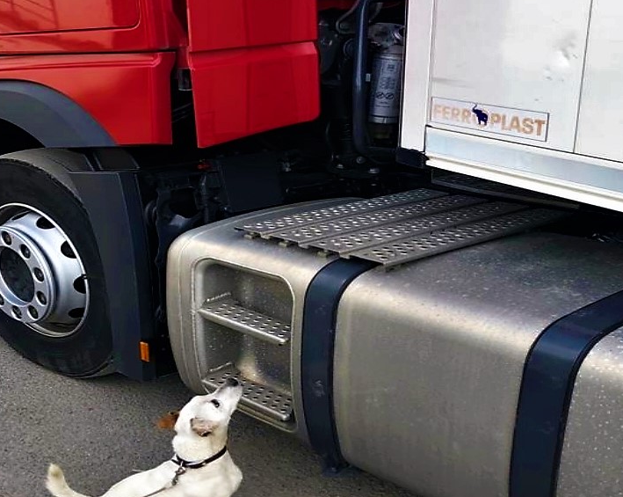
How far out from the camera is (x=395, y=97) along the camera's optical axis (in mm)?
2945

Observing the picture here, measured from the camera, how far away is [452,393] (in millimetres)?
2074

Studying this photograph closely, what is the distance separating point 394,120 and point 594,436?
1475mm

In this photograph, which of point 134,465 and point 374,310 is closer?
point 374,310

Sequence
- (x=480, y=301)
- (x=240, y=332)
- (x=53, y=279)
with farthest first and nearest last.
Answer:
(x=53, y=279), (x=240, y=332), (x=480, y=301)

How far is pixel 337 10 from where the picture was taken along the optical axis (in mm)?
3211

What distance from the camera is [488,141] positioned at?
224 centimetres

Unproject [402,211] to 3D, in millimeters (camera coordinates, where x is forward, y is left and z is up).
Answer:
(2820, -311, 127)

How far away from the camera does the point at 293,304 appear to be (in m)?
2.43

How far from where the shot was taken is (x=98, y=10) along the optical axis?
9.12 ft

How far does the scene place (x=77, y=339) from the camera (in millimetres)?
3352

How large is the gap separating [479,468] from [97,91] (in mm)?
1803

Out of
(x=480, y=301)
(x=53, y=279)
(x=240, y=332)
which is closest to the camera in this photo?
(x=480, y=301)

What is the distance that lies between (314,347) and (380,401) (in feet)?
0.82

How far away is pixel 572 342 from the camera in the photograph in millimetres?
1879

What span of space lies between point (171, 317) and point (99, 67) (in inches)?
35.9

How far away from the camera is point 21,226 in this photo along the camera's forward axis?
10.8 ft

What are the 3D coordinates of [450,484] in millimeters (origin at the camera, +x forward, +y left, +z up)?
(2157, -364, -619)

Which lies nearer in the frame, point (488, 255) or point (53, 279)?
point (488, 255)

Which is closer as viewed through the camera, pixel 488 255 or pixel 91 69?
pixel 488 255

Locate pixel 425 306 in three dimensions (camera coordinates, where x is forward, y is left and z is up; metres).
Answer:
(2.13, -0.30, -0.15)

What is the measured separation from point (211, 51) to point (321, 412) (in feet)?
4.07

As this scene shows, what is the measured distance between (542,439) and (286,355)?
96cm
